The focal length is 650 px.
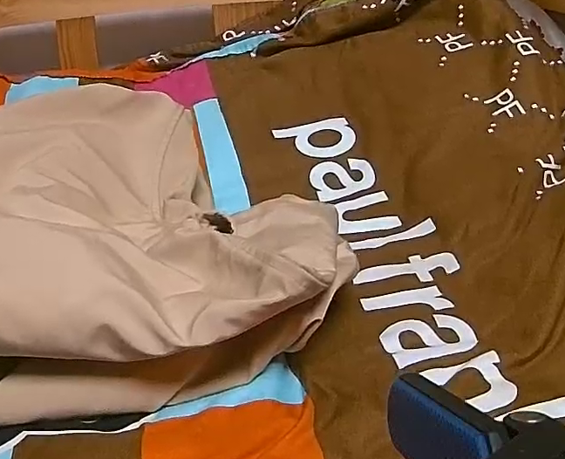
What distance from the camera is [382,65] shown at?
2.041ft

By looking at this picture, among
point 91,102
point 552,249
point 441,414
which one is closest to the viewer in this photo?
point 441,414

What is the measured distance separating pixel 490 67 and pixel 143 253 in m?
0.389

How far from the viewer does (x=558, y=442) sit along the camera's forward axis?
0.255 feet

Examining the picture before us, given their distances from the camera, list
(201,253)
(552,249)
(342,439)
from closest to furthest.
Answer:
(342,439)
(201,253)
(552,249)

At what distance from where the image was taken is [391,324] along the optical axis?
37.5cm

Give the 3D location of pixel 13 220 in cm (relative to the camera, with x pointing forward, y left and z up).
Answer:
(33.0, 14.4, 0.5)

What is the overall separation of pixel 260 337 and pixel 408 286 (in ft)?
0.397

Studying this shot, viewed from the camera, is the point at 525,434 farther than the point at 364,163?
No

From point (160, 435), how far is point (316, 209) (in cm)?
17.3

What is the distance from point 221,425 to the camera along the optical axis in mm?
301

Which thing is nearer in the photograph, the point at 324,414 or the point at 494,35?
the point at 324,414

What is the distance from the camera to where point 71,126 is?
1.526 feet

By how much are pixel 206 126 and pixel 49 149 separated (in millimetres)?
189

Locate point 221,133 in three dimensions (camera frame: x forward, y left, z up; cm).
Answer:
(59.0, 5.5, 8.7)

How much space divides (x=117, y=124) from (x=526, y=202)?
0.310 meters

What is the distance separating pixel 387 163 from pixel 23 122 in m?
0.295

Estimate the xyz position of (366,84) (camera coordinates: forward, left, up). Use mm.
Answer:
(616, -83, 139)

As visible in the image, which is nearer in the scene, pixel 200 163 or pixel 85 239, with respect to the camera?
pixel 85 239

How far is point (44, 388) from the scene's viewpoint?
0.996ft

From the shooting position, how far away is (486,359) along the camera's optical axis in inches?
12.99

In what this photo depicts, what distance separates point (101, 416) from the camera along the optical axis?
1.030ft

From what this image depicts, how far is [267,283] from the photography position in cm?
29.1
